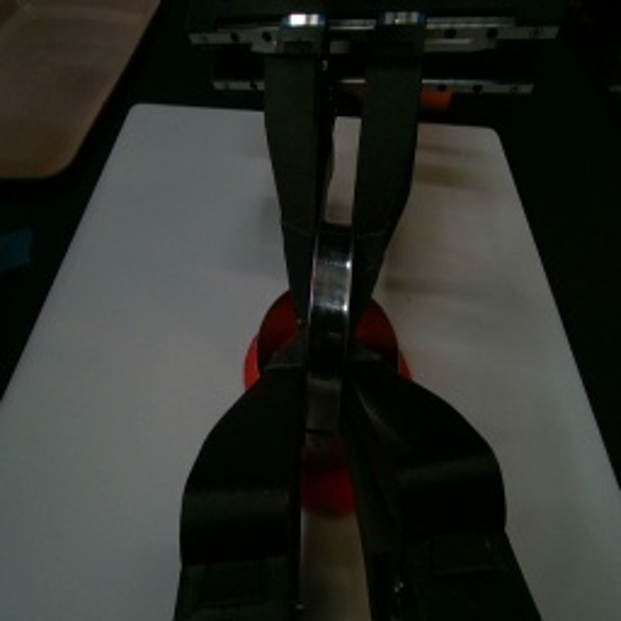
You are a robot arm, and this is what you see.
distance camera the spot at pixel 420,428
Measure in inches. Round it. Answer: About 3 in.
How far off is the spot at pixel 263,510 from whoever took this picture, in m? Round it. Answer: About 0.07 m.
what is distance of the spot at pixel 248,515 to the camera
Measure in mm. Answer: About 70 mm.
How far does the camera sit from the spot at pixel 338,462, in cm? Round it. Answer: About 13 cm.
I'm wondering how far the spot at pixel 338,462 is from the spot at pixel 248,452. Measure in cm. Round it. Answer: About 6 cm.
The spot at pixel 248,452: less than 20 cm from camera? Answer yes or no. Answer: Yes.
